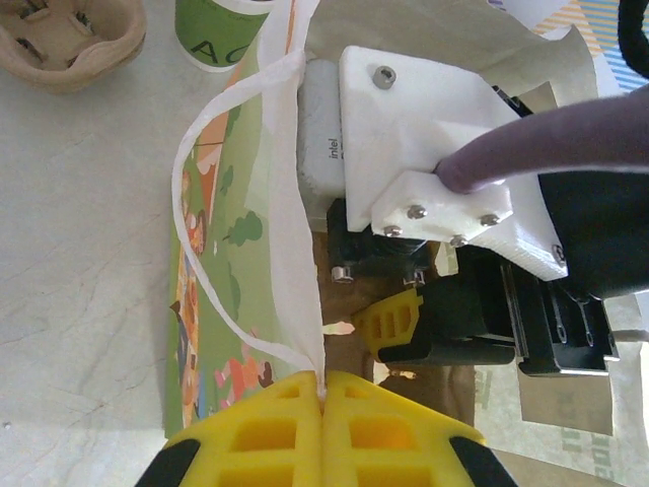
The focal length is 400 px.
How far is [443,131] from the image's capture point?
9.6 cm

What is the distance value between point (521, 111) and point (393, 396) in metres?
0.114

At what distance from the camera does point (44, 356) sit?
0.275 m

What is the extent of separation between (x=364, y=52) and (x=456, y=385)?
154 millimetres

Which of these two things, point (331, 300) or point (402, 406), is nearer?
point (402, 406)

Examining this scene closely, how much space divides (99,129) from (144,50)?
8.5cm

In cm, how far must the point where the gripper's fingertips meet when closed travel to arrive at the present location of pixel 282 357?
1.5

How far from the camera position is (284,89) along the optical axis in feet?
0.328

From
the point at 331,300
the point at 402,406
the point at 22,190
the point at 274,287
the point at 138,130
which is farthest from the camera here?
the point at 138,130

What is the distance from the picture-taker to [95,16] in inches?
11.91

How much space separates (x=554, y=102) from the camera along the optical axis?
0.586 feet

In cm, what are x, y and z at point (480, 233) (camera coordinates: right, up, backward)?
(3.8, 0.3, -9.3)

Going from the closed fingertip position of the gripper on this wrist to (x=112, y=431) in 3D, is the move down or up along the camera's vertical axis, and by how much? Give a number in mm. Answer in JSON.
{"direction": "down", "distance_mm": 100}

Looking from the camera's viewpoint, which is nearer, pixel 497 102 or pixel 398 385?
pixel 497 102

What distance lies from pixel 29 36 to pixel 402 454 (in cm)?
37.4

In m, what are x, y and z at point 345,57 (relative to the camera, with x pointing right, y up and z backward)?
(0.007, 0.047, -0.099)

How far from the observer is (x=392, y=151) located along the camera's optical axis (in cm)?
8.8

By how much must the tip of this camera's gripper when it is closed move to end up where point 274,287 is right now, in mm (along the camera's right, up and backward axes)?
(-12, 24, -12)

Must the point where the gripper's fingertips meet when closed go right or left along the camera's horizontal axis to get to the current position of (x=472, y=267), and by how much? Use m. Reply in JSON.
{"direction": "right", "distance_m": 0.047}

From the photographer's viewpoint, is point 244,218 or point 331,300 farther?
point 331,300

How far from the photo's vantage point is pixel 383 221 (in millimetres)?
87

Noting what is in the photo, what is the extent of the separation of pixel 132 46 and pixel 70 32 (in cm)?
6.4

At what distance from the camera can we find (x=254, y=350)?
0.399 ft

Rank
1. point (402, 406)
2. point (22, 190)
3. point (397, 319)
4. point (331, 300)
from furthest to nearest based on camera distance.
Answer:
point (22, 190)
point (331, 300)
point (397, 319)
point (402, 406)

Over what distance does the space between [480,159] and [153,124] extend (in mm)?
323

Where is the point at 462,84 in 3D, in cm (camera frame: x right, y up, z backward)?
(3.9, 4.4, -10.8)

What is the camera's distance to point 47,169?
11.59 inches
